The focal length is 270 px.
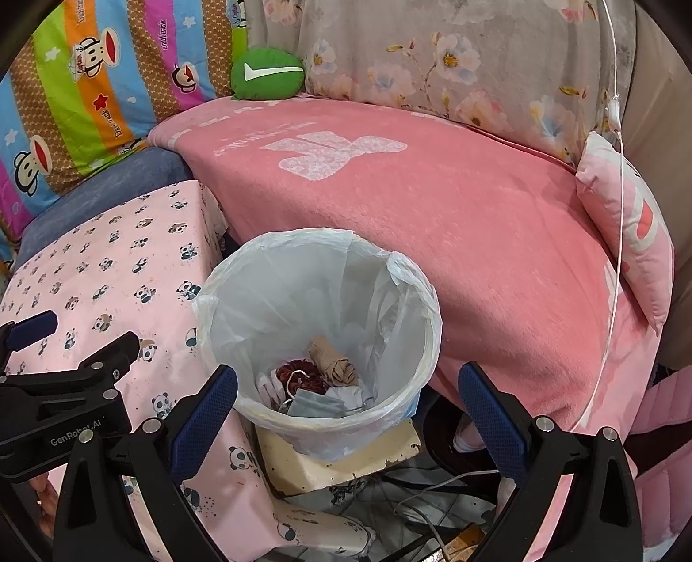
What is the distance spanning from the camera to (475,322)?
0.267 meters

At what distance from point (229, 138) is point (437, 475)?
116.7 cm

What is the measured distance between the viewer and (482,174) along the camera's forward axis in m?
0.449

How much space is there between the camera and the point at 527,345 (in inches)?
9.09

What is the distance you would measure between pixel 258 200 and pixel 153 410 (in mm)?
368

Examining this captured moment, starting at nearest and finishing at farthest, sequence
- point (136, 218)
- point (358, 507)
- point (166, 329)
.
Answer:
1. point (166, 329)
2. point (136, 218)
3. point (358, 507)

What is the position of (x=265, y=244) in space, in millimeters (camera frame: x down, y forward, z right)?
(-45, 326, -98)

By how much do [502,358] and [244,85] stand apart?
4.428 ft

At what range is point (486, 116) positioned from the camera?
0.653m

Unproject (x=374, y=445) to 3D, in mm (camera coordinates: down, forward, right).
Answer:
(266, 386, 46)

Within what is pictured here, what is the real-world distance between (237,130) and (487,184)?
24.82 inches

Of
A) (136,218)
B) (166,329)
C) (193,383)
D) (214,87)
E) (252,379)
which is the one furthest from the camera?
(214,87)

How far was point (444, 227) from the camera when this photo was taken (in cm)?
32.6

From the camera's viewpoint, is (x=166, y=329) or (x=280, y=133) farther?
(x=280, y=133)

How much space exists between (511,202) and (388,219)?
0.231 metres

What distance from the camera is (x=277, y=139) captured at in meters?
0.541

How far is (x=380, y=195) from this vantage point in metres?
0.374

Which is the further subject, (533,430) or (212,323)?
(212,323)

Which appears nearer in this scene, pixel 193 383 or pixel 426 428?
pixel 193 383

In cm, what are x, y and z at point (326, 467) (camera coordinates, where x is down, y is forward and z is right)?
(29.2, 35.8, -3.1)

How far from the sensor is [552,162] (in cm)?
57.6

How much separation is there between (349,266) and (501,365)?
8.85 inches

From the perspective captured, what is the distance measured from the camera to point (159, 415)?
186 millimetres
